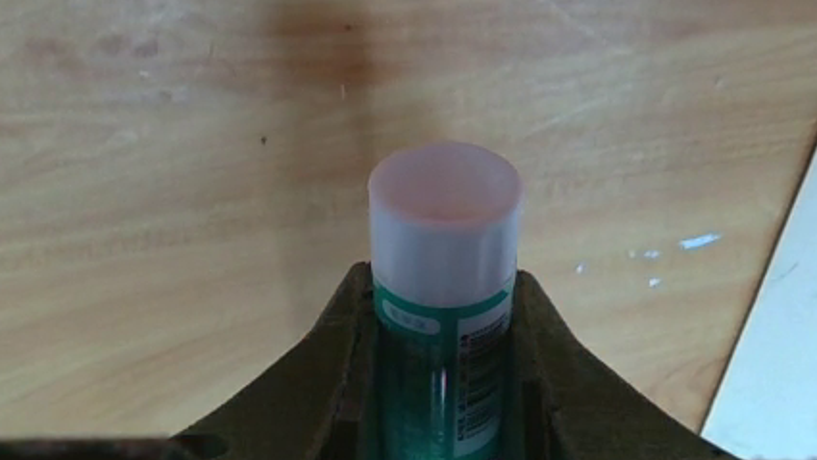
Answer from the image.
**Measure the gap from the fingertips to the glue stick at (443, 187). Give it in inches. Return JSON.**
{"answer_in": 2.0}

